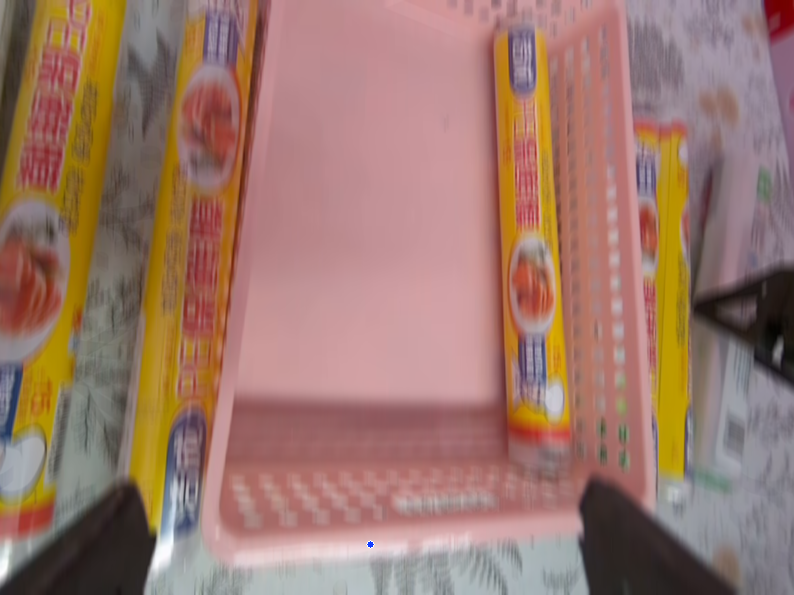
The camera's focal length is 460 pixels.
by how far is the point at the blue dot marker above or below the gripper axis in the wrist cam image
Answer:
Down: 10.8 centimeters
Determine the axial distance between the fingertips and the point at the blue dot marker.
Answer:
5.5 centimeters
